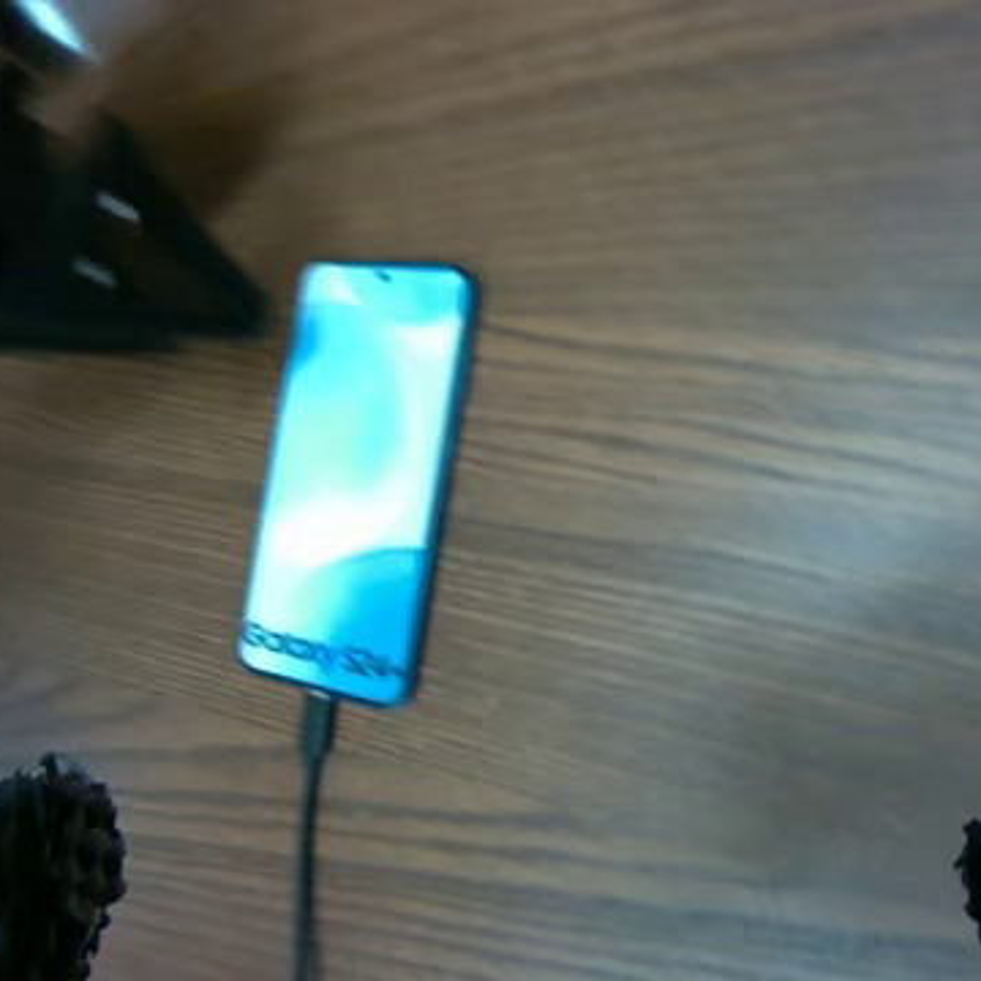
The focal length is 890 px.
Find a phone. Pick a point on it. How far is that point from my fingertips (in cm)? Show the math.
Where the fingertips would meet: pixel (559, 811), depth ≈ 9.5 cm
Phone: pixel (371, 385), depth ≈ 32.3 cm
Ahead = object depth - fingertip depth = 32.3 - 9.5 = 22.8 cm
Right of the fingertips ≈ -6.9 cm
Down from the fingertips ≈ -7.2 cm
Distance = √(ahead² + right² + down²) = √(22.8² + (-6.9)² + (-7.2)²) = 24.9 cm
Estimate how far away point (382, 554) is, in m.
0.314
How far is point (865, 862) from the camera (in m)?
0.258
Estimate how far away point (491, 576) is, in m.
0.307
